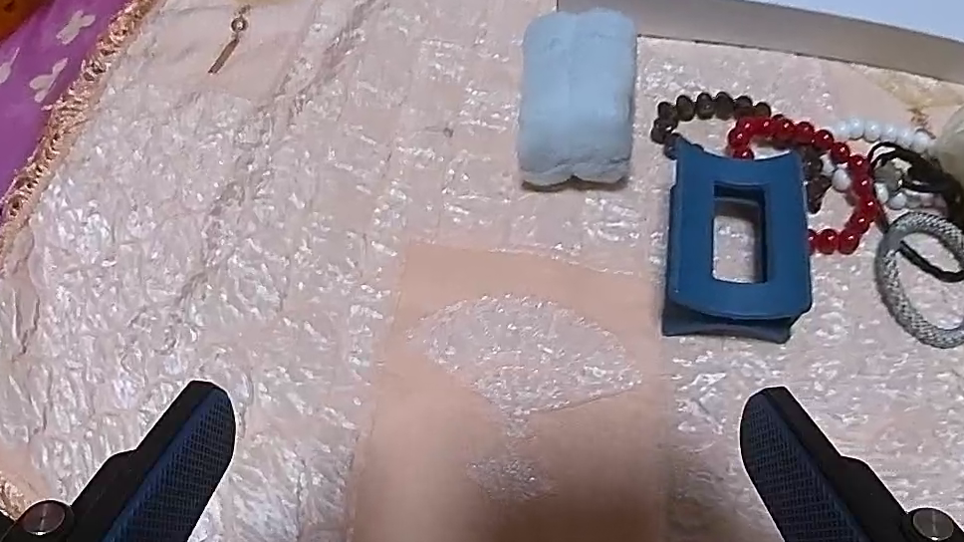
**Question:** To put a marker next to the tasselled pin on the side farthest from the pale blue fluffy clip, should it go on the left or right of the tasselled pin in the photo?
A: left B: right
**Answer:** A: left

**Question:** If the image is turned a quarter turn counterclockwise, does the tasselled pin end up higher or lower than the pale blue fluffy clip?
A: lower B: higher
**Answer:** A: lower

**Question:** With equal real widths, which would appear wider in the image: the pale blue fluffy clip or the tasselled pin?
A: the tasselled pin B: the pale blue fluffy clip
**Answer:** B: the pale blue fluffy clip

